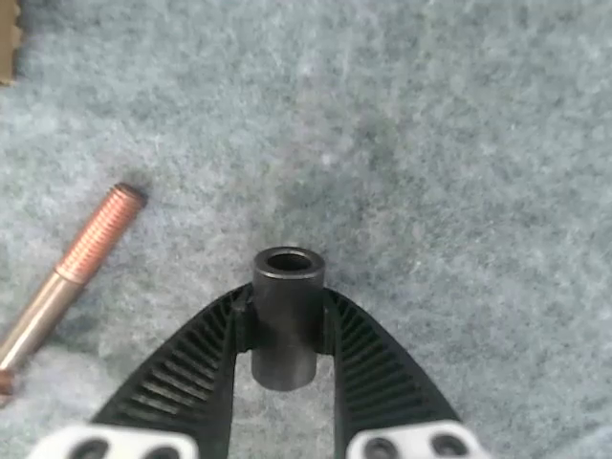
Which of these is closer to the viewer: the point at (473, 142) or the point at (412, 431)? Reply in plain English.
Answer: Closer: the point at (412, 431)
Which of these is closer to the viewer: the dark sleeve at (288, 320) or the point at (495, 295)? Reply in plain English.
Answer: Closer: the dark sleeve at (288, 320)
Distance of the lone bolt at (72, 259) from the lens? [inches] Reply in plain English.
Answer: The depth is 4.7 inches.
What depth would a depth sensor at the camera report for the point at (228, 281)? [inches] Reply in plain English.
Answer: About 5.1 inches from the camera.
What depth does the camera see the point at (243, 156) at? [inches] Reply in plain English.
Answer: Close to 4.8 inches.
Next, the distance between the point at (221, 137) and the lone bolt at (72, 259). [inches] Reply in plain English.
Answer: 2.1 inches or so.
